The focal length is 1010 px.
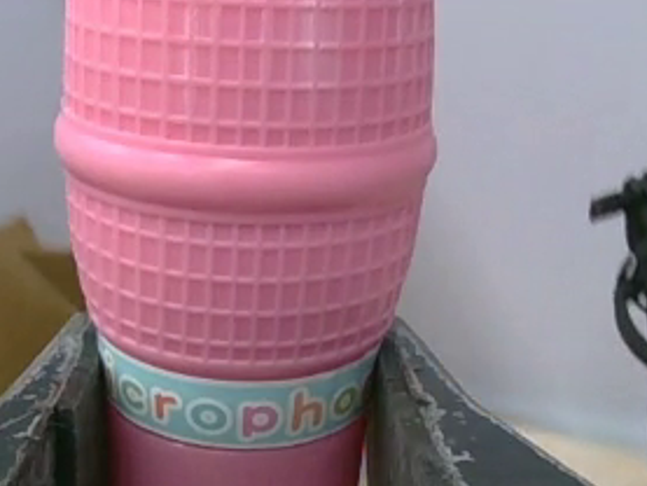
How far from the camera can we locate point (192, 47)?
4.04 inches

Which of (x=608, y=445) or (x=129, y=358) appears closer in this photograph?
(x=129, y=358)

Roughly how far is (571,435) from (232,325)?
2.431 feet

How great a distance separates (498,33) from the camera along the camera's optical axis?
704 millimetres

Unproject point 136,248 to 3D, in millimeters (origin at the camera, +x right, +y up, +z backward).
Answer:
(-21, -1, -112)

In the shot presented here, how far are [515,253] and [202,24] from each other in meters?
0.707

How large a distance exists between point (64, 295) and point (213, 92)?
789 millimetres

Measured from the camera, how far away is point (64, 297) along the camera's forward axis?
861mm

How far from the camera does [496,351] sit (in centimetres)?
84.9

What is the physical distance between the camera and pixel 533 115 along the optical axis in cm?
72.1

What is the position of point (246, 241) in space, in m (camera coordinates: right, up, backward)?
(-0.009, 0.000, -0.110)

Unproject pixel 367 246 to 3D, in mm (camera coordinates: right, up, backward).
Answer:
(5, 0, -115)

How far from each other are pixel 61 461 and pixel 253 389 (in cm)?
3.0

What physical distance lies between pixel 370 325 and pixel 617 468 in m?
0.695

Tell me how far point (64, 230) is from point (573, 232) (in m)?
0.438

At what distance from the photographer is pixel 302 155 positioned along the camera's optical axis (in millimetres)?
107

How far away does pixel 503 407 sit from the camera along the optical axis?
0.871m

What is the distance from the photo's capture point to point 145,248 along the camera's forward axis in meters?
0.112

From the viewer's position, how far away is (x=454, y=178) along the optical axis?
787 millimetres
